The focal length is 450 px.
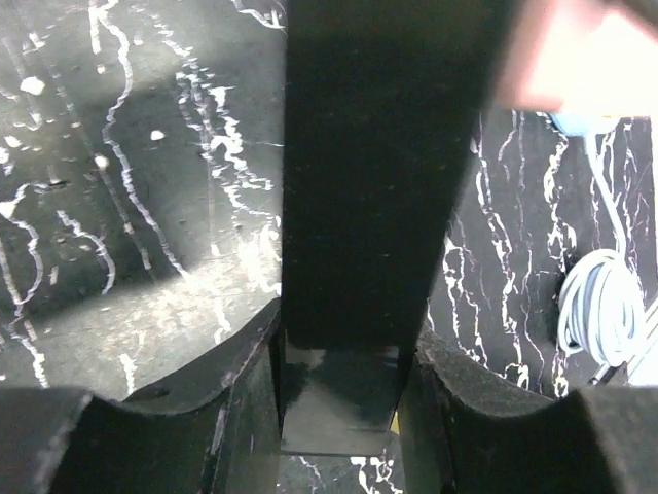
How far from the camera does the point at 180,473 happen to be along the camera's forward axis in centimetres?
5.8

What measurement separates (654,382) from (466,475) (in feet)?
2.60

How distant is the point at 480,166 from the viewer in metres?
0.34

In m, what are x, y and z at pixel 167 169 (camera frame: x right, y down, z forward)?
(-0.076, -0.036, 0.211)

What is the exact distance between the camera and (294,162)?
2.68 inches

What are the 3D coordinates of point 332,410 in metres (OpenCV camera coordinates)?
(0.001, 0.042, 0.114)

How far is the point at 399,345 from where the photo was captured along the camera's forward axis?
0.320ft

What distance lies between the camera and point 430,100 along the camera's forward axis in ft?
0.20

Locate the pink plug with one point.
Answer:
(577,53)

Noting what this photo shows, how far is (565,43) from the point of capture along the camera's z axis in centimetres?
9.6

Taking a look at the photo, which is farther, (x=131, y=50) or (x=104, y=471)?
(x=131, y=50)

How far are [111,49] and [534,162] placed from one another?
0.34 metres

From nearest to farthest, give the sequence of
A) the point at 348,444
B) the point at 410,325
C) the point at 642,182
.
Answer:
the point at 410,325 → the point at 348,444 → the point at 642,182

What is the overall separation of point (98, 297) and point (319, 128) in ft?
0.57

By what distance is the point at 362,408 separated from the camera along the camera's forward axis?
0.11 metres

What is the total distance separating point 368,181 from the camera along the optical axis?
7.0 centimetres

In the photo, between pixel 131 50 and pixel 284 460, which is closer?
pixel 131 50

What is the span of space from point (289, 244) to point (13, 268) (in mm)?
159
